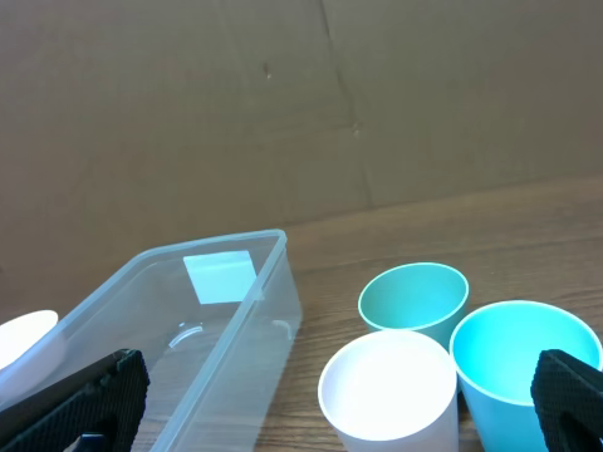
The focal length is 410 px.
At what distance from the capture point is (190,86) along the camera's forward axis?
619 millimetres

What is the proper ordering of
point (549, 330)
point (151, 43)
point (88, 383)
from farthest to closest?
point (151, 43), point (549, 330), point (88, 383)

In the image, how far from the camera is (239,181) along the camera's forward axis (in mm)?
673

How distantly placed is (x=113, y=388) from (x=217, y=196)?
623 millimetres

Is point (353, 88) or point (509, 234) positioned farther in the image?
point (353, 88)

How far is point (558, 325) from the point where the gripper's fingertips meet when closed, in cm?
19.3

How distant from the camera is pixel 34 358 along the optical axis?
340mm

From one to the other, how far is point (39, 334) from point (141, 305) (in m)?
0.186

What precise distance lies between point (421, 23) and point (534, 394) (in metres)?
0.517

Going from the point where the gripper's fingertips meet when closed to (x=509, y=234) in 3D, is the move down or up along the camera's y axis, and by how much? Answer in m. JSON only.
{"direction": "up", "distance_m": 0.025}

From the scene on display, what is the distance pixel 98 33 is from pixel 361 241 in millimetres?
491

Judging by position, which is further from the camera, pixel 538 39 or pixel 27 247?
pixel 27 247

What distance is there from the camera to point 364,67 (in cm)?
54.4

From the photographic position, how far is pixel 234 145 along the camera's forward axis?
2.118 feet

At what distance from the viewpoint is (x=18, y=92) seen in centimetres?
70.0

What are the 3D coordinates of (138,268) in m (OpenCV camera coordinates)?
(-0.174, 0.045, 0.453)

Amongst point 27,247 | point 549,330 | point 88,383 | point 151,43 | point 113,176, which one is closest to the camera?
point 88,383

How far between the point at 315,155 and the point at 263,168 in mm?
90

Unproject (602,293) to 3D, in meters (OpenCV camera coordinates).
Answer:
(0.265, 0.059, 0.336)

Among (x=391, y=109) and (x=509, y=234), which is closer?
(x=509, y=234)

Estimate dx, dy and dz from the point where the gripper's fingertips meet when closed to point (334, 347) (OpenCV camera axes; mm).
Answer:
(25, 80, 290)

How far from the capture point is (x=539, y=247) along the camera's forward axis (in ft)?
1.378

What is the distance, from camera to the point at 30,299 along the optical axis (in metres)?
0.720

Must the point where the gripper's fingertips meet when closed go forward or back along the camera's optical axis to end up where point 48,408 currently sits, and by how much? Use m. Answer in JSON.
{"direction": "back", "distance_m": 0.025}

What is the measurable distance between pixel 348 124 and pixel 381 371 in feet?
1.370

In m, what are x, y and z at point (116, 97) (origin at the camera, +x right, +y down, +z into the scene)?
(-0.288, -0.202, 0.659)

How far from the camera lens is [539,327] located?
23.4cm
